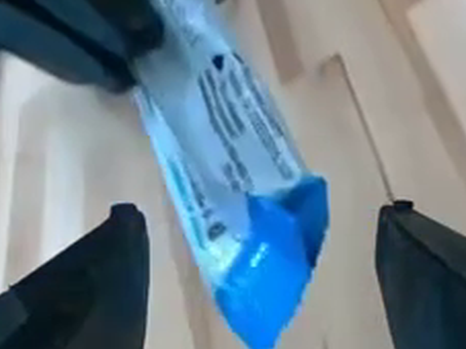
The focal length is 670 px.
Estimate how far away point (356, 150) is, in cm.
35.7
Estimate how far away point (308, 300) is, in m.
0.332
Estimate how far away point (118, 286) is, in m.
0.081
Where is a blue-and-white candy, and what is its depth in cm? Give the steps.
Position in the image: (230, 142)
Endpoints: (161, 167), (275, 110)
Apparent size = √((275 - 161)² + (167 - 110)²) = 127 px
Actual size ≈ 2.3 cm
Depth = focal length · actual size / apparent size = 670 · 2.3 / 127 = 12.1 cm
